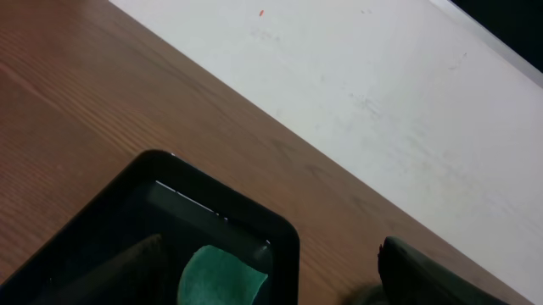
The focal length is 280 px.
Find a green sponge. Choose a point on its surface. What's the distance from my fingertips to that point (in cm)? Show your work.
Where the fingertips would meet: pixel (270, 249), depth: about 9.5 cm
Green sponge: pixel (219, 276), depth: about 22.7 cm
Ahead = object depth - fingertip depth = 22.7 - 9.5 = 13.2 cm
Right of the fingertips: about -4.4 cm
Down from the fingertips: about 6.9 cm
Total distance = sqrt(ahead^2 + right^2 + down^2) = sqrt(13.2^2 + (-4.4)^2 + 6.9^2) = 15.5 cm
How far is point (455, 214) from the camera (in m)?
0.635
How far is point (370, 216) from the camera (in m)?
0.533
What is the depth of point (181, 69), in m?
0.539
